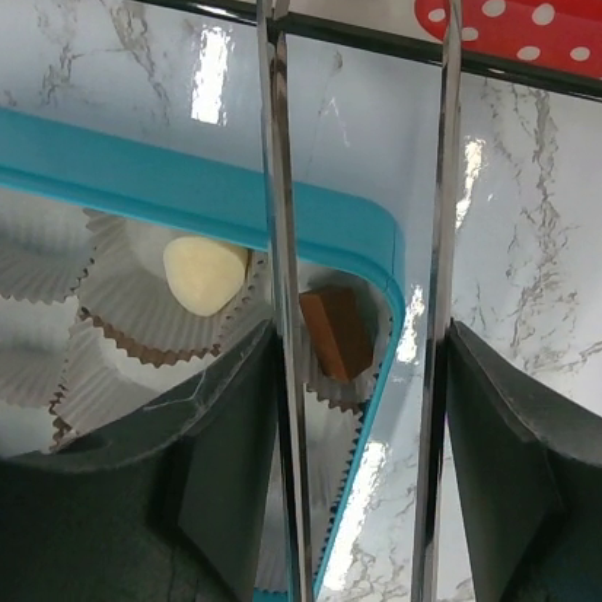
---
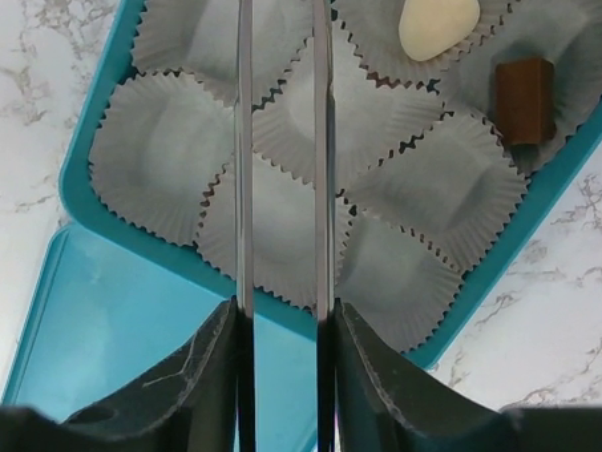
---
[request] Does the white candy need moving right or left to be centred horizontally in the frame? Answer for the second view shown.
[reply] Left.
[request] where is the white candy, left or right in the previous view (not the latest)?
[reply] Left.
